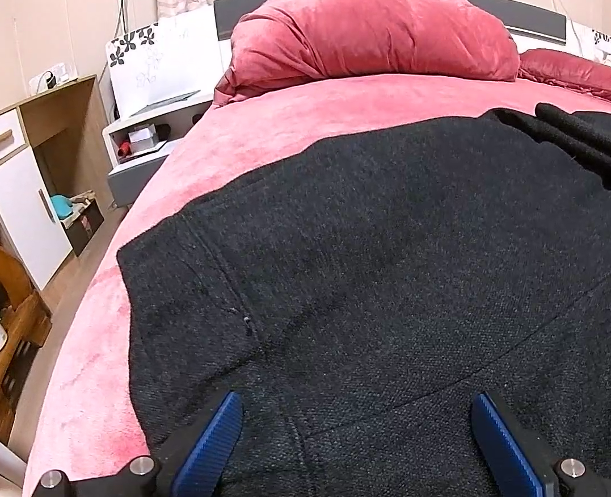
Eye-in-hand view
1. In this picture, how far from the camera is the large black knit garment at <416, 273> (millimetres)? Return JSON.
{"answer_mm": 142}
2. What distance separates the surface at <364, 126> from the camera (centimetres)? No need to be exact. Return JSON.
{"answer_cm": 39}
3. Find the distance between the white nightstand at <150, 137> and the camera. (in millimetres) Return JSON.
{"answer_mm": 1383}
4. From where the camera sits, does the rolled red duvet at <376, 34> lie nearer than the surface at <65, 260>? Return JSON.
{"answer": true}
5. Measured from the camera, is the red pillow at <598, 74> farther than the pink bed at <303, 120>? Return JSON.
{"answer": true}
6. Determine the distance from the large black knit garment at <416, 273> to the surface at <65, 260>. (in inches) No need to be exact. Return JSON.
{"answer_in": 58}
